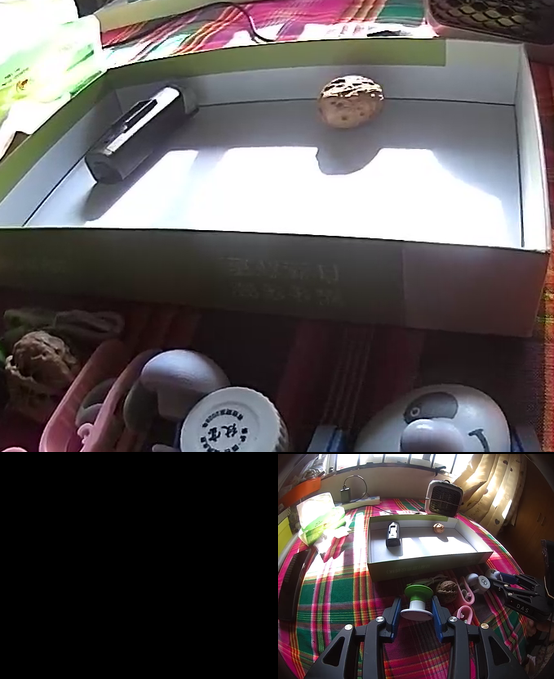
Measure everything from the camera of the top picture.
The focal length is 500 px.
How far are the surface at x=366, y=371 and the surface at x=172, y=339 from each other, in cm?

6.8 cm

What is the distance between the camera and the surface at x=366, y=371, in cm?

13.7 cm

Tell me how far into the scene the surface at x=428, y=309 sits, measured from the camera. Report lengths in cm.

13.2 cm

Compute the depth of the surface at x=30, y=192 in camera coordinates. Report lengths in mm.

246 mm

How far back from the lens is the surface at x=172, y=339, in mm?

165 mm

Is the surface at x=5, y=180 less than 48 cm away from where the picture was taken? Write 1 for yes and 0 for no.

1

